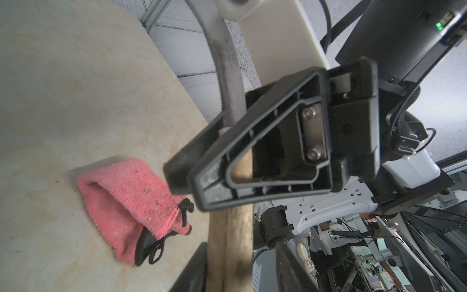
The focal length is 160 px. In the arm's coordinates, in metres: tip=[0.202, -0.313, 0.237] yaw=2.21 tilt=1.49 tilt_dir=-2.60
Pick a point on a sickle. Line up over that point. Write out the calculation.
Sickle: pixel (229, 240)
Where the gripper would land: below the picture
Gap right in the picture ~ -0.021 m
Gap up in the picture ~ -0.010 m (measured parallel to the ground, though from here the point appears above the landing spot)
Picture right, in the arm's axes = (cos(yaw), sin(yaw)) = (cos(2.21), sin(2.21)) = (-0.597, 0.803)
Picture up, in the arm's axes = (-sin(yaw), cos(yaw)) = (-0.803, -0.597)
Move = gap right * picture right + gap up * picture up = -0.021 * (-0.597, 0.803) + (-0.010) * (-0.803, -0.597) = (0.021, -0.011) m
New position = tip + move = (0.202, -0.313) + (0.021, -0.011) = (0.223, -0.324) m
Distance to move = sqrt(0.021**2 + (-0.011)**2) = 0.024 m
Lined up already (within 0.02 m)? 0.024 >= 0.02, so no
